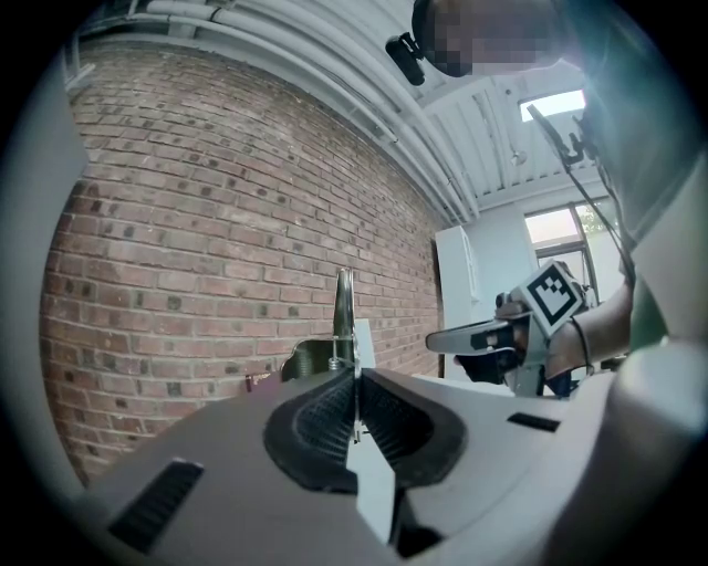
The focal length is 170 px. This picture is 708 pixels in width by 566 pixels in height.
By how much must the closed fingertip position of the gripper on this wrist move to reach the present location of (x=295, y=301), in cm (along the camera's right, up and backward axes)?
(-21.4, -0.5, -45.1)

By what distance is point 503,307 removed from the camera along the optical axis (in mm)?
179

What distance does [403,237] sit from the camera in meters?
1.149

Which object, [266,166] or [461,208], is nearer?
[266,166]

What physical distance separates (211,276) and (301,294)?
29.3 cm

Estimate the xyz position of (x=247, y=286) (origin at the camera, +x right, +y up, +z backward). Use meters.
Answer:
(-0.328, -0.007, -0.457)

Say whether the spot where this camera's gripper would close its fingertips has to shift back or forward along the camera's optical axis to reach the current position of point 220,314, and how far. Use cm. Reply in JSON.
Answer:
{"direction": "forward", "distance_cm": 28.3}

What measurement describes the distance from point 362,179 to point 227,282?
91.7 centimetres

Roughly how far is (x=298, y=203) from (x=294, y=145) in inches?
13.08

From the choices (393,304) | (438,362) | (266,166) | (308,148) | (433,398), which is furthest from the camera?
(438,362)

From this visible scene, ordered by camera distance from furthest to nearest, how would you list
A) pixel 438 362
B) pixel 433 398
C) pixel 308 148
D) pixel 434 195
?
pixel 434 195 → pixel 438 362 → pixel 308 148 → pixel 433 398

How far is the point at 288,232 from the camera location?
57.1 centimetres

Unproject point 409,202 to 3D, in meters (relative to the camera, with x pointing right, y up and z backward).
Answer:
(0.484, 0.725, -1.352)

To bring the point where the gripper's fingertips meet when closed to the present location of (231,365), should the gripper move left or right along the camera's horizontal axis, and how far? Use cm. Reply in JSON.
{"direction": "left", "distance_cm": 36.3}

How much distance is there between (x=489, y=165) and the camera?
1.499 meters

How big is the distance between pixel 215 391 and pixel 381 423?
0.530 meters

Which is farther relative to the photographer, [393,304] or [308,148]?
[393,304]

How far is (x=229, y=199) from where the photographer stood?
0.432 meters

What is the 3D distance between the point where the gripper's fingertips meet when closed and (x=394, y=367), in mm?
910

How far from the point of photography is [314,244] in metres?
0.644

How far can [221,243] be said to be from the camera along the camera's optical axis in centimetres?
41.4

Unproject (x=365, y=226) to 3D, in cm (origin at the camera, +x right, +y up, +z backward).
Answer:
(5.7, 31.9, -87.7)

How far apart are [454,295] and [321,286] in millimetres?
1186

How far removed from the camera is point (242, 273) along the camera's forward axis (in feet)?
1.480

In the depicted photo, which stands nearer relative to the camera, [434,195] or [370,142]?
[370,142]

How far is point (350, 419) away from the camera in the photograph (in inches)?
3.78

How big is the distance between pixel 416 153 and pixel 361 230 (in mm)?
1132
